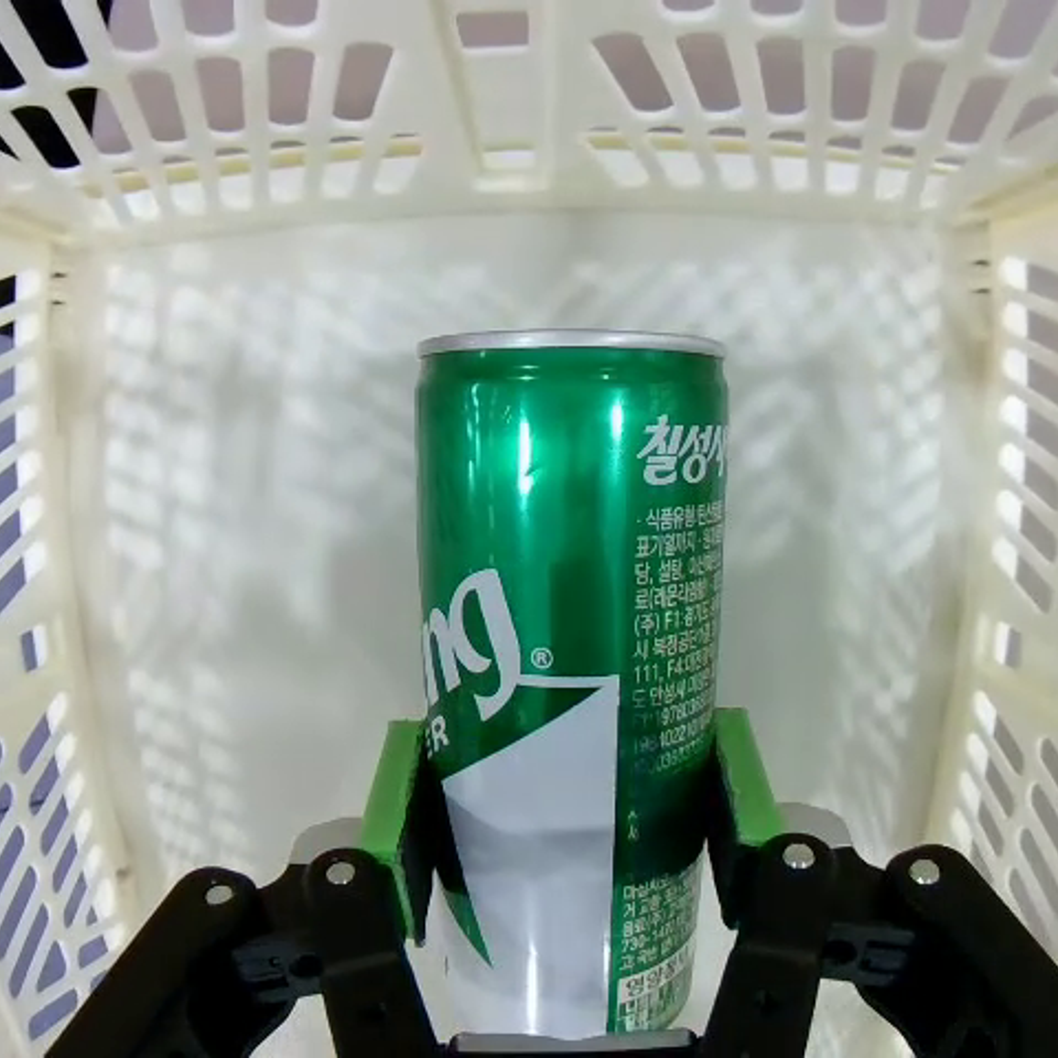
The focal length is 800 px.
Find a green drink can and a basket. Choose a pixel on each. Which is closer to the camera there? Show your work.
Green drink can: at (569, 446), depth ≈ 10.9 cm
Basket: at (966, 232), depth ≈ 17.4 cm
Comparison: 10.9 < 17.4
Closer: green drink can
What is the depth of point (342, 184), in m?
0.154
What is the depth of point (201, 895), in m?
0.094
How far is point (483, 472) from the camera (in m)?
0.112
